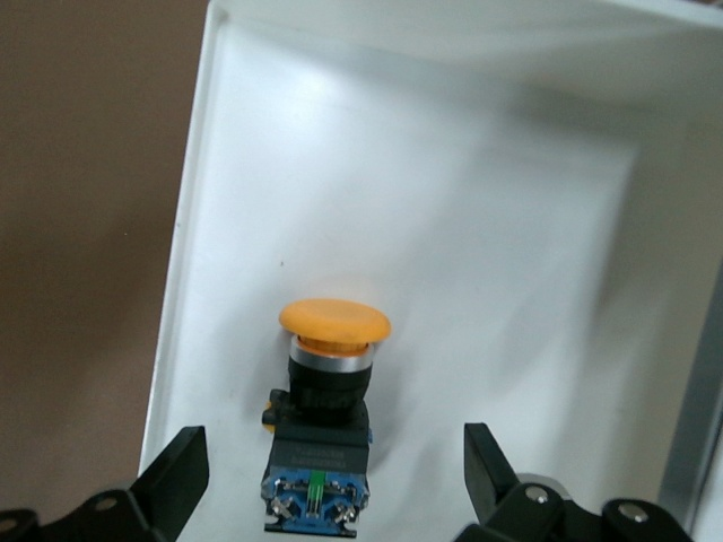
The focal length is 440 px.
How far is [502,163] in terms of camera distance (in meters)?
0.167

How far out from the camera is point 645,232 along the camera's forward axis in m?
0.173

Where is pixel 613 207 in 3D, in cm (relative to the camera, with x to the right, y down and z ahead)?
(9.9, -2.6, 17.1)

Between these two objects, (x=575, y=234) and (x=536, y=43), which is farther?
(x=575, y=234)

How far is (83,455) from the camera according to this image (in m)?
0.183

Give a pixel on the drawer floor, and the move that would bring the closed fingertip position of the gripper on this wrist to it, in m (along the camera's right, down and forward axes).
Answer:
(475,226), offset (0.054, -0.078, 0.006)

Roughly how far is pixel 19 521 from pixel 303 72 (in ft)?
0.499

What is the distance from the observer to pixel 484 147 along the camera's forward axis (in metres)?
0.166

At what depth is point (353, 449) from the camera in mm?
146

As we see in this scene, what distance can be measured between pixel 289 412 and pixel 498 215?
107mm

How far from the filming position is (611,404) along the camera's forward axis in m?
0.183

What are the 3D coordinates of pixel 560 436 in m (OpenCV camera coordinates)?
(0.083, 0.069, 0.184)

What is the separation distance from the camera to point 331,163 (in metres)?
0.163

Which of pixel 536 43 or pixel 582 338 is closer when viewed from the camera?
pixel 536 43

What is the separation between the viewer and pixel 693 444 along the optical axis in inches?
5.64

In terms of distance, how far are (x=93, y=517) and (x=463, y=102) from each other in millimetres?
168

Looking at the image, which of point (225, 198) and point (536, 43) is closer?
point (536, 43)

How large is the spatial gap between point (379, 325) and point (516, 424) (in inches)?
3.10
